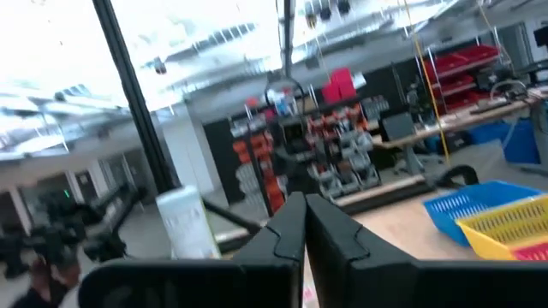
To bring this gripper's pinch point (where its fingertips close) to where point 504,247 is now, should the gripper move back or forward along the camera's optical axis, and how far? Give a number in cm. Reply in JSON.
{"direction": "forward", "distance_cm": 22.7}

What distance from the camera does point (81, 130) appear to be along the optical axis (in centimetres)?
426.3

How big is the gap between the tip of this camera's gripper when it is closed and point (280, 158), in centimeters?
45.5

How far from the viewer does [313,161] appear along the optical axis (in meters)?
0.591

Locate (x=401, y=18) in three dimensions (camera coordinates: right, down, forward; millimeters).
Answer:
(1959, -2137, 4277)

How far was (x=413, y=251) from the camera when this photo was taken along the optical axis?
0.493 metres

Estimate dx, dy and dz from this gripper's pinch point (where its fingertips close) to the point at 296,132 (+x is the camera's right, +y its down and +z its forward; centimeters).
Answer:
(3.6, -7.0, 50.5)

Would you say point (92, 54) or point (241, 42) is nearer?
point (92, 54)

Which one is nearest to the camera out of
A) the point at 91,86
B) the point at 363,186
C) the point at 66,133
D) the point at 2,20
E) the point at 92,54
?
the point at 363,186

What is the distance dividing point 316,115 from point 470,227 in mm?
1970

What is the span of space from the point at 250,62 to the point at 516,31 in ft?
13.489

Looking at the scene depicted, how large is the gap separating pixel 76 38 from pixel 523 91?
448.9cm

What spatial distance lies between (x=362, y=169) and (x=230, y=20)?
2594 mm

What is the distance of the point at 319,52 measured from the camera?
4.376m

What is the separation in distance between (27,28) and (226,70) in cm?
230.7

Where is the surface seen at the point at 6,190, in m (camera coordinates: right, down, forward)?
(-3.973, 0.517, 4.047)

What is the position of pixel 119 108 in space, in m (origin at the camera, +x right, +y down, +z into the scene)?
(-2.474, -0.748, 4.358)

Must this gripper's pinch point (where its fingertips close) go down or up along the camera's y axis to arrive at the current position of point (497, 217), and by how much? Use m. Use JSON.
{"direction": "down", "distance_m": 0.079}

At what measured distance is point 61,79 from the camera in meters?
3.557

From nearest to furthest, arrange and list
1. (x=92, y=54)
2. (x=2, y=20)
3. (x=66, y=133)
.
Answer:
(x=2, y=20), (x=92, y=54), (x=66, y=133)

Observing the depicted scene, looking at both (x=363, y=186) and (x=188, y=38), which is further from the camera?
(x=188, y=38)

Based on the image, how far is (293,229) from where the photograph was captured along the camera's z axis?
7.3cm

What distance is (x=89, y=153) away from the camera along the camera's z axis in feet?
14.092

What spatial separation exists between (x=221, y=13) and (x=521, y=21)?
4.488 metres

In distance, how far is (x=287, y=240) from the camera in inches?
2.61

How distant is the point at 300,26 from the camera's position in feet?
12.902

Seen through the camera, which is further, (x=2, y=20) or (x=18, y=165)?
(x=18, y=165)
